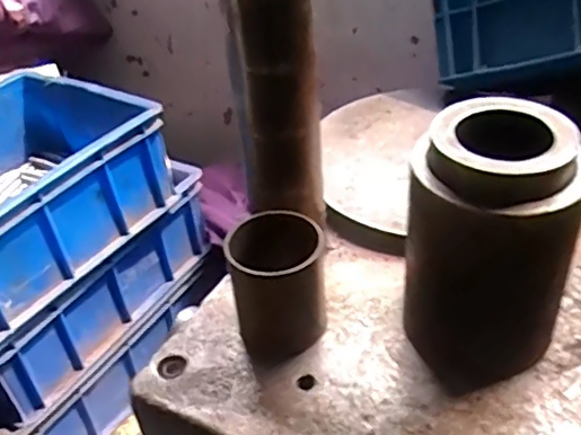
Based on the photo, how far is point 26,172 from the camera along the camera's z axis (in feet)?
3.17

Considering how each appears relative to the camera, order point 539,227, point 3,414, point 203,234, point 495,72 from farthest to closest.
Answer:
point 203,234 > point 3,414 > point 495,72 > point 539,227

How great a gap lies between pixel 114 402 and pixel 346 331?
1.846 ft

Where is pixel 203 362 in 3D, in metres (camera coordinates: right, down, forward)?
(-0.065, 0.109, 0.498)

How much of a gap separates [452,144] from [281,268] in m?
0.14

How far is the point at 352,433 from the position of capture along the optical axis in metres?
0.44

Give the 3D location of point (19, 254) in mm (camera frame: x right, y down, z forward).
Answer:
(-299, 40, 737)

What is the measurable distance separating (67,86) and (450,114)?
26.40 inches

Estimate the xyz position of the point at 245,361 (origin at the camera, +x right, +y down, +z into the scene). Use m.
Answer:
(-0.034, 0.107, 0.493)

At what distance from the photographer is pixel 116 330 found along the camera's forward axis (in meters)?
0.91

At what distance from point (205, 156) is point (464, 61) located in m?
0.82

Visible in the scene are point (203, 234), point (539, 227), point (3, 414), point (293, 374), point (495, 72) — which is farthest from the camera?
point (203, 234)

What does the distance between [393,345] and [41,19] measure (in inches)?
35.18

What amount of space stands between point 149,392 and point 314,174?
20.7 cm

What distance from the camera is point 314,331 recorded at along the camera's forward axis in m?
0.49

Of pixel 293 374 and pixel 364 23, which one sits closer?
pixel 293 374

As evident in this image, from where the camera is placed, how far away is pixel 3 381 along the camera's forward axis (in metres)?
0.78

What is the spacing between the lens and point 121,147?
0.80 meters

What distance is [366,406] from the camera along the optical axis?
1.494 feet

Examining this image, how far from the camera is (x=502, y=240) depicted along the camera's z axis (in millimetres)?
441

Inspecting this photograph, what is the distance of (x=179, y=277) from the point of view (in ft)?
3.29

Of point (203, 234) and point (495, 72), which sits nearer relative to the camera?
point (495, 72)
